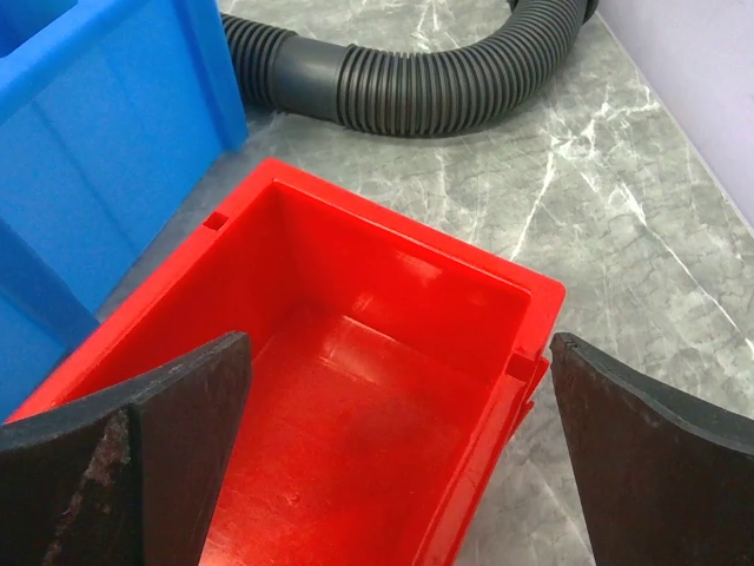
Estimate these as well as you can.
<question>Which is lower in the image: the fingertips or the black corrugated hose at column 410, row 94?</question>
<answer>the fingertips</answer>
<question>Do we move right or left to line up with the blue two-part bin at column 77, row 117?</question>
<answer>left</answer>
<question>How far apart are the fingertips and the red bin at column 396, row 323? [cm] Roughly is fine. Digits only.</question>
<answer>8</answer>
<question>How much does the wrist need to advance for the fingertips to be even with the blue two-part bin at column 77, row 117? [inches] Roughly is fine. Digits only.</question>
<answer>3</answer>
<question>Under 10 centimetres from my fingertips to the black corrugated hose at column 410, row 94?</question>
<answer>nope</answer>
